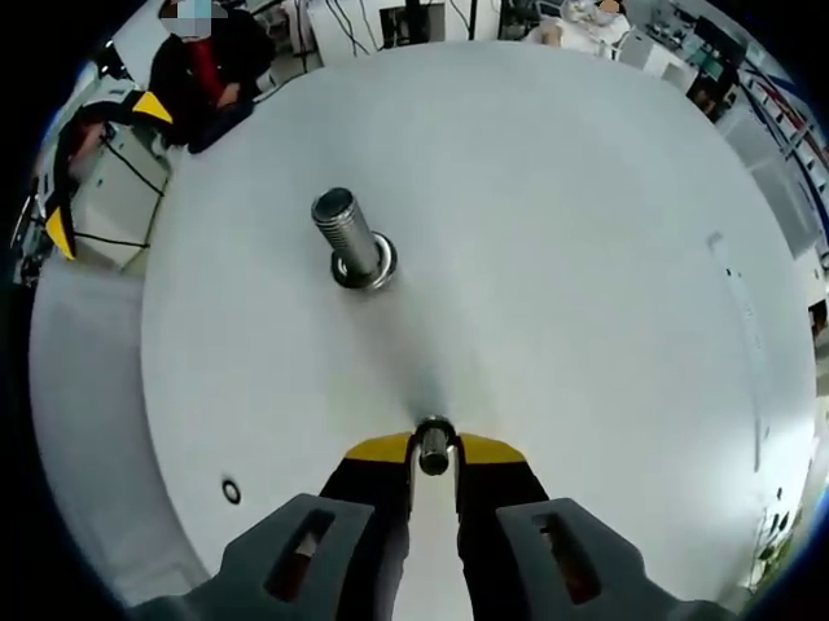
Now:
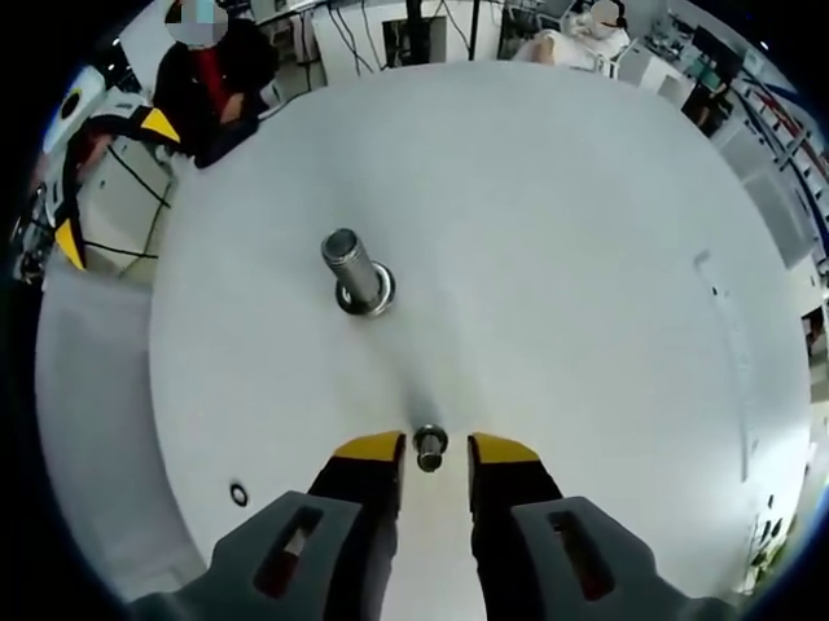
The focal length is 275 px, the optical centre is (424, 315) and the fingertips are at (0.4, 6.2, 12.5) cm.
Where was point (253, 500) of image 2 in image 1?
[245, 497]
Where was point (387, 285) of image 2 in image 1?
[388, 257]
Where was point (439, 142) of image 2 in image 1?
[442, 116]
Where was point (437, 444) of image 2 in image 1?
[443, 437]
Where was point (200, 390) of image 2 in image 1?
[191, 379]
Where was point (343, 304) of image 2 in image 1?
[340, 278]
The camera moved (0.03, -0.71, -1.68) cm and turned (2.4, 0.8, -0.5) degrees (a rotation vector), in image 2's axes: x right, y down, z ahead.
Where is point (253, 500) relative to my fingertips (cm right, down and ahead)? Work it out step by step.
Same point in image 1: (245, 497)
Lens distortion: too large to triangulate
Depth by eye ~ 13.6 cm
Right of the camera ~ -12.3 cm
Down from the camera ~ 13.4 cm
Offset = (right, down, depth) - fingertips = (-12.3, 13.4, 13.6) - (0.4, 6.2, 12.5) = (-12.7, 7.2, 1.1) cm
If I closed now, would that point be between the fingertips? no
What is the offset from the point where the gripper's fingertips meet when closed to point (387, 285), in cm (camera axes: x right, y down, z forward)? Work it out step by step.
Same point in image 1: (388, 257)
Lens distortion: small
Corrected for the turn = (388, 257) rotated by (-2.4, -0.8, 0.5) degrees = (385, 269)
Parallax in y = 269 - 285 = -16 px
Pixels from centre = 269 - 315 = -46 px
Depth = (focal length * move down - pixels from centre * move ahead) / parallax = (275 * (-0.71) - (-46) * (-1.68)) / (-16) = (-195.25 - 77.28) / (-16) = -272.53 / (-16) = 17.0 cm
Right of the camera = (x - centre x) * depth / focal length = (387 - 424) * 17.0 / 275 = -2.3 cm
Down from the camera = (y - centre y) * depth / focal length = (285 - 315) * 17.0 / 275 = -1.9 cm
Offset = (right, down, depth) - fingertips = (-2.3, -1.9, 17.0) - (0.4, 6.2, 12.5) = (-2.7, -8.1, 4.5) cm
If I closed now, would that point be between the fingertips? no
